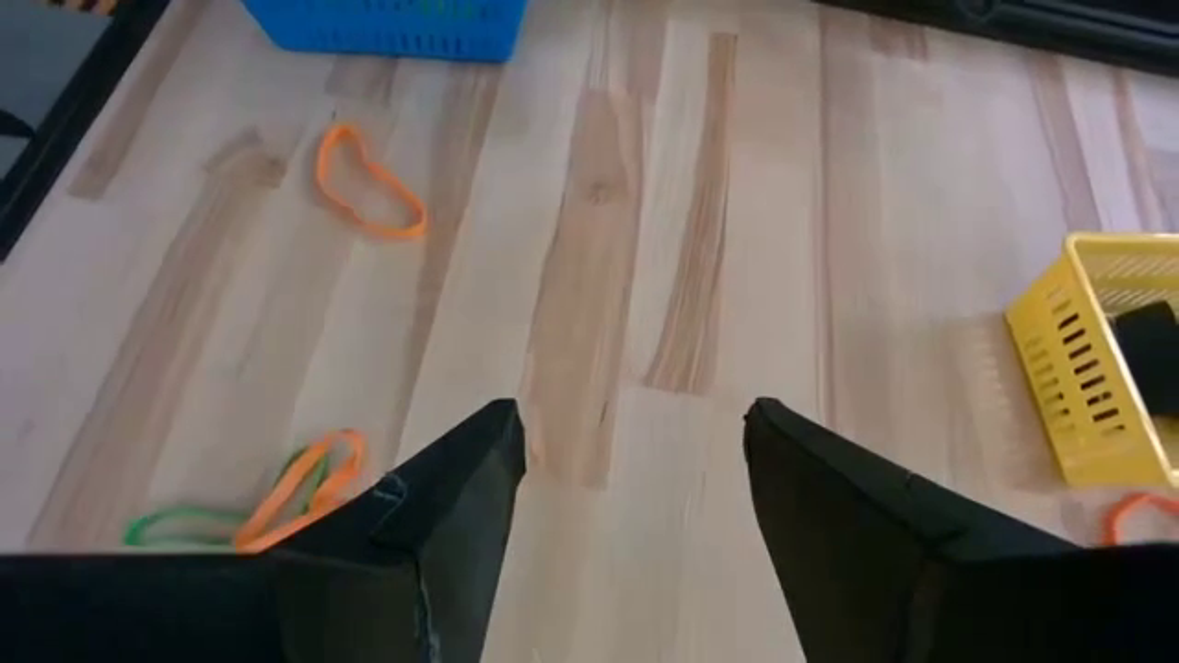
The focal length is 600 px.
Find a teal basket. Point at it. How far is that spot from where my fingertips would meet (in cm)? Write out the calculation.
Where the fingertips would meet: pixel (647, 430), depth: about 10.9 cm
Teal basket: pixel (378, 37), depth: about 31.4 cm
Forward = object depth - fingertip depth = 31.4 - 10.9 = 20.5 cm
Right of the fingertips: about -12.1 cm
Down from the fingertips: about -17.1 cm
Total distance = sqrt(forward^2 + right^2 + down^2) = sqrt(20.5^2 + (-12.1)^2 + (-17.1)^2) = 29.3 cm
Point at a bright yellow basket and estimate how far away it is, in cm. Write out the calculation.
Position in the image: (1115, 269)
Edge pixels: (1092, 234), (1092, 485)
Apparent size = 485 - 234 = 251 px
Actual size: about 10.9 cm
Distance = focal length * actual size / apparent size = 600 * 10.9 / 251 = 26.1 cm
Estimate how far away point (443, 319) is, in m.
0.272
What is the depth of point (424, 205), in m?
0.295
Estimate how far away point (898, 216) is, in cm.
32.6
